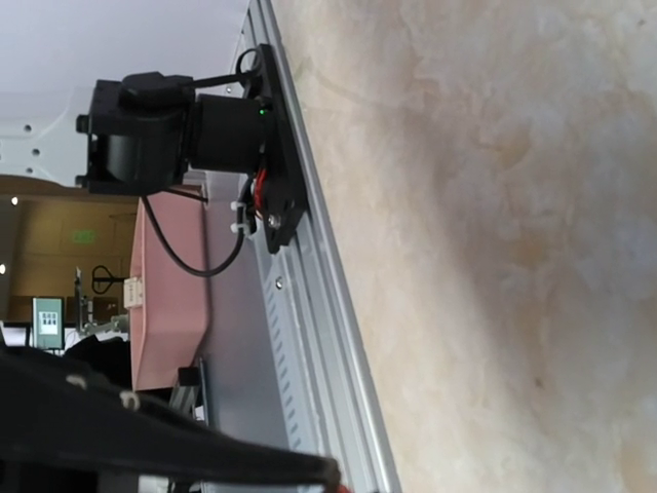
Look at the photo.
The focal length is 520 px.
farther target (point <253, 81>, point <609, 99>)	point <253, 81>
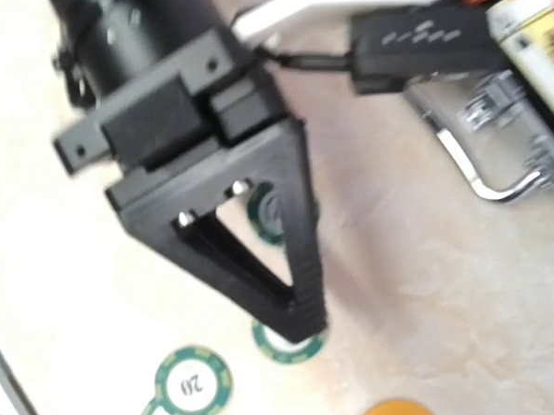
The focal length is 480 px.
farther target (point <112, 106>, point <350, 224>)	point <350, 224>
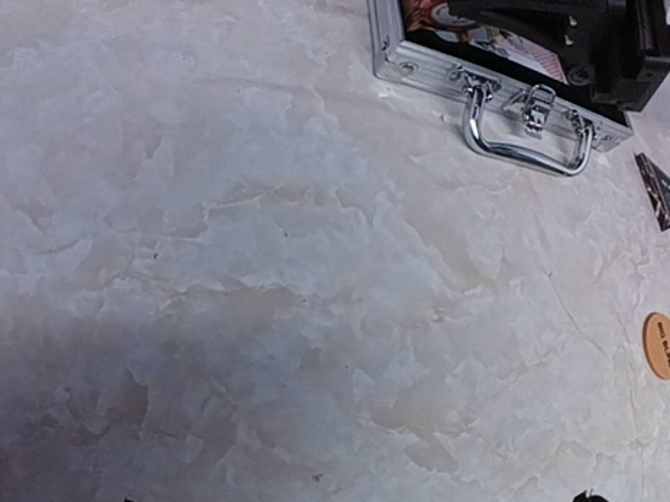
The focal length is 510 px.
farther target (point <358, 214>, point <109, 167>)	point <358, 214>
